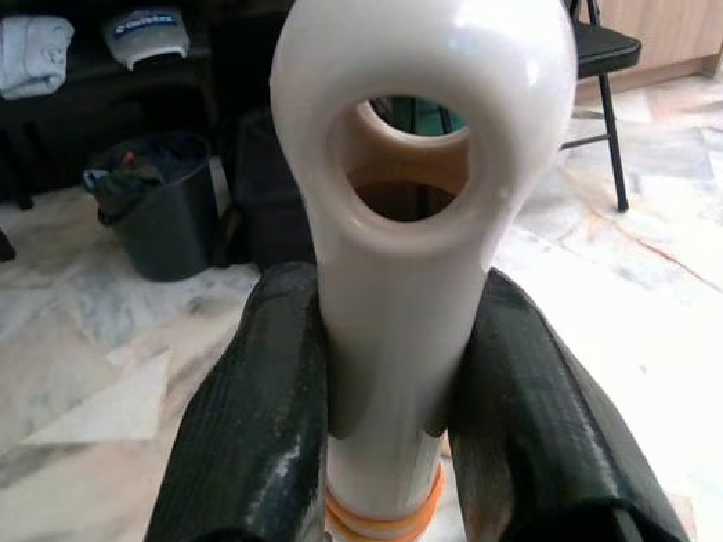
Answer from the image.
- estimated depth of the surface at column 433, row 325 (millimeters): 68
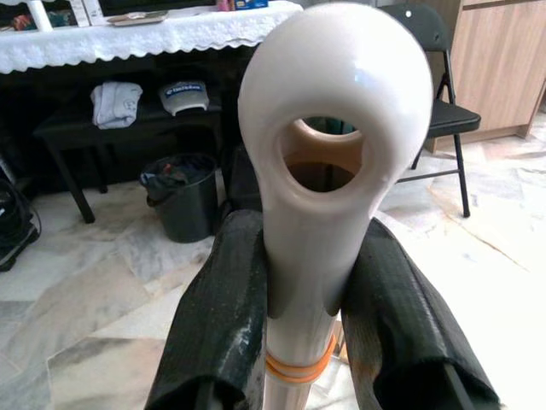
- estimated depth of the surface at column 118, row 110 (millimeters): 1213
